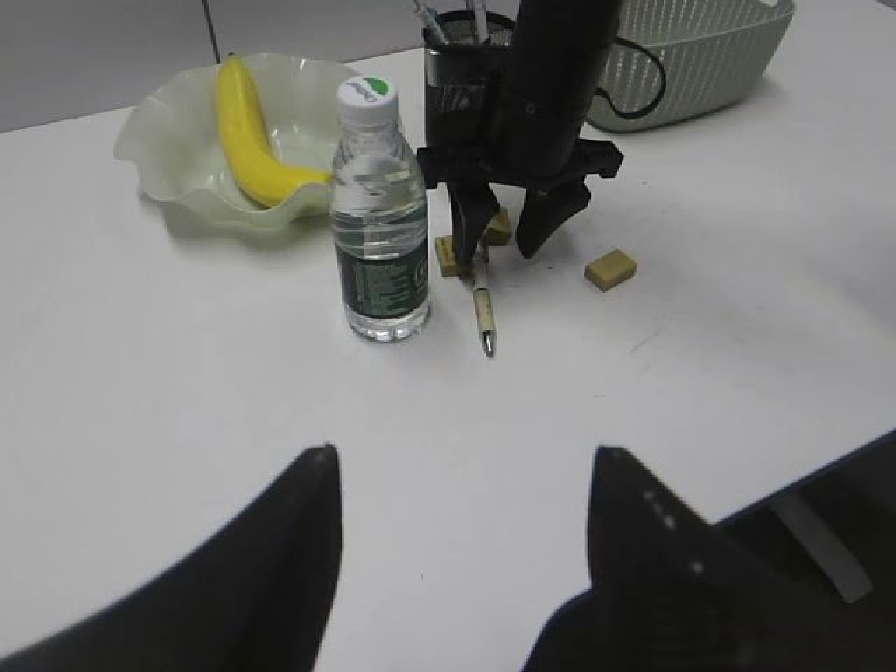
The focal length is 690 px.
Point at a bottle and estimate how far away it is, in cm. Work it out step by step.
Location: (378, 189)
Endpoints: (331, 210), (426, 207)
Size in pixels = sqrt((426 - 331)^2 + (210 - 207)^2) = 95 px
Real size ≈ 5.3 cm
Distance = focal length * real size / size in pixels = 690 * 5.3 / 95 = 38.5 cm
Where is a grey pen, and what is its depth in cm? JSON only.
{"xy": [483, 335], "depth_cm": 46.0}
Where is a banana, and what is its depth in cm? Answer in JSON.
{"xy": [269, 181], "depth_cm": 52.2}
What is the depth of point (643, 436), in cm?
41.1
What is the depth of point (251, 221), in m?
0.504
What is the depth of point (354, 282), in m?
0.416
